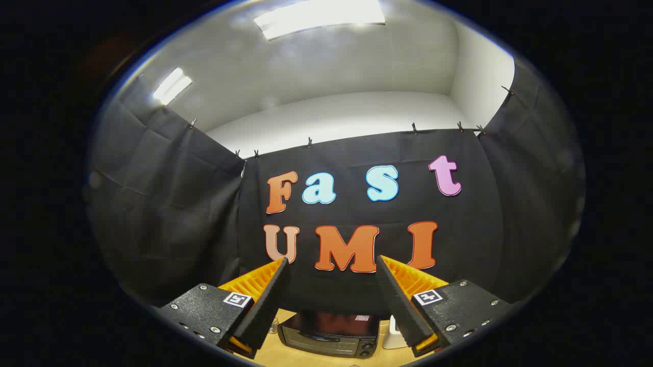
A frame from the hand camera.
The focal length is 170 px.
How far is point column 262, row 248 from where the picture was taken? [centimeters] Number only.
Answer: 95.1
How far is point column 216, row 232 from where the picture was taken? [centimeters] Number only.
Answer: 87.7
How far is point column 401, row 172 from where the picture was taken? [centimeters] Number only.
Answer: 87.1
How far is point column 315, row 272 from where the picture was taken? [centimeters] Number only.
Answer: 80.2
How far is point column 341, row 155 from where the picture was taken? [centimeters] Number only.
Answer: 103.6
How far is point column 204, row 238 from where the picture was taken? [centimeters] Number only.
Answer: 76.9
